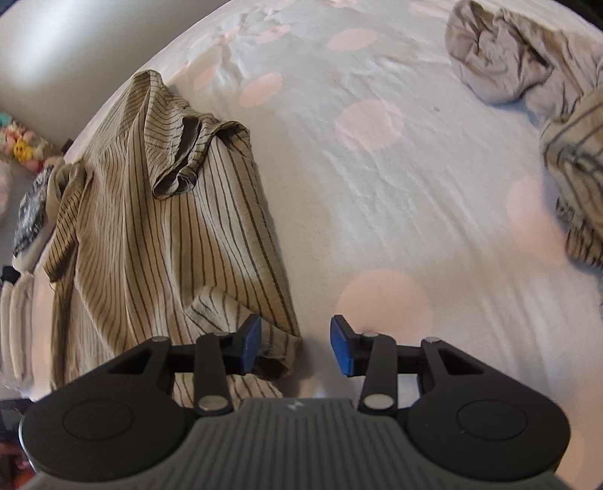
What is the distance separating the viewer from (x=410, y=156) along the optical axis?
21.9 centimetres

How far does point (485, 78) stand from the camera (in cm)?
18.3

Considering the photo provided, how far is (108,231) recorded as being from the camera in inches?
15.49

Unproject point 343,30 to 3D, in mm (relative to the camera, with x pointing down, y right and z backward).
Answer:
(-346, 72, -327)

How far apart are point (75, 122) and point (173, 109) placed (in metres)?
1.915

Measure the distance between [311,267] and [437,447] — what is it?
0.618 ft

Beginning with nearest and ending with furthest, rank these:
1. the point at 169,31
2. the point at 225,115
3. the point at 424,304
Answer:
the point at 424,304
the point at 225,115
the point at 169,31

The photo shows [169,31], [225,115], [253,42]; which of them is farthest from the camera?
[169,31]

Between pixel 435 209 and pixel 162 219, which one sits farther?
pixel 162 219

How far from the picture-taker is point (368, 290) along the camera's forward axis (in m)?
0.200

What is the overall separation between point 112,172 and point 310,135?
1.384 feet

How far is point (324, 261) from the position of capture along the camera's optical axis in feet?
0.732

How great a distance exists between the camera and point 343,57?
0.302m

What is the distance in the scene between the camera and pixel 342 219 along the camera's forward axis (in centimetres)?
22.8

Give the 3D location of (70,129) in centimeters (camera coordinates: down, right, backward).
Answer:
(-95.8, -171.9, -145.9)

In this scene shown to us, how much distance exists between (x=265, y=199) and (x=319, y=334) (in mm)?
140

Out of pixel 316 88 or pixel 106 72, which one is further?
pixel 106 72

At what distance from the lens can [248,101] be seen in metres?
0.347

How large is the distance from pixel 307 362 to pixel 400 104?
25.4 cm

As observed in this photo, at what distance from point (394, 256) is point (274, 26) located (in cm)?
51.6

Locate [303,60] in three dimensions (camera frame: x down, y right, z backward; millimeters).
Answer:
(-279, 10, -334)

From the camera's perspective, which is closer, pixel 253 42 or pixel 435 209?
pixel 435 209

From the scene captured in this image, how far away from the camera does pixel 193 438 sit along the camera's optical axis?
4.5 centimetres
